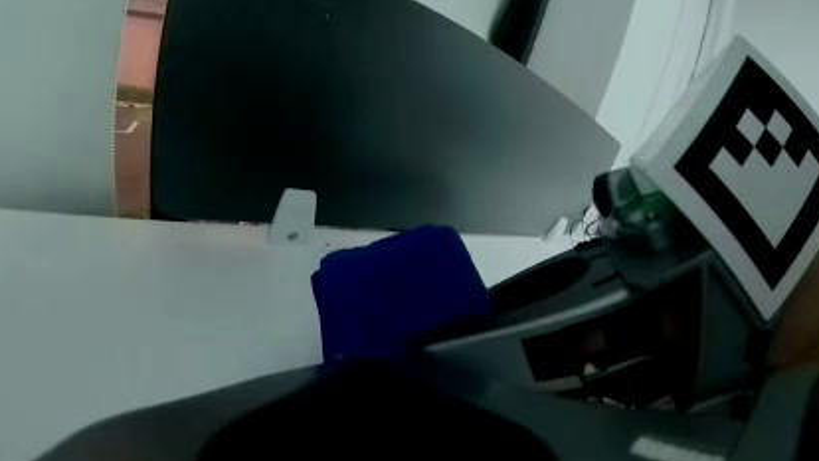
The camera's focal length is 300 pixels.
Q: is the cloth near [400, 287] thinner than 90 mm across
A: yes
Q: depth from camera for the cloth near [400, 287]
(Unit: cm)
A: It's 13.8 cm away.
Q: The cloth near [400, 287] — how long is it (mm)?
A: 83 mm or so.
